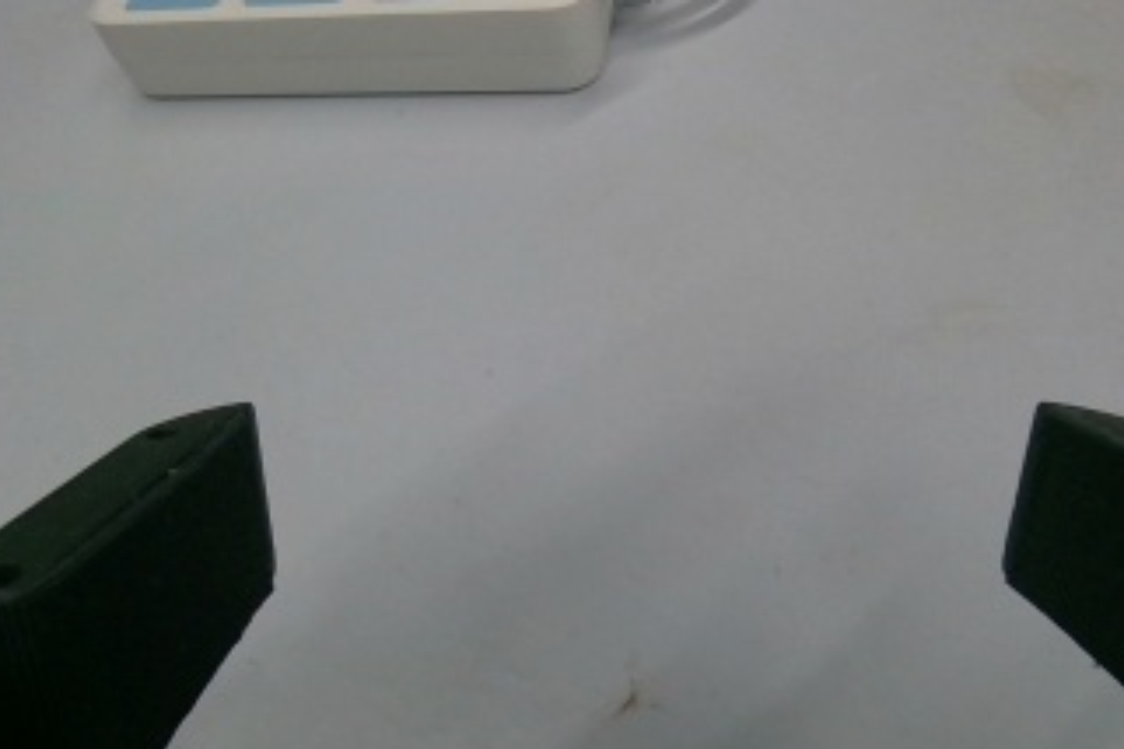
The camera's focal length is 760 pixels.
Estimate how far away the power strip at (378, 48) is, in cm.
24.9
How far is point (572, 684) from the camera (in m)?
0.145
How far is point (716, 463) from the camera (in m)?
0.166
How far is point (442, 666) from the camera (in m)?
0.150
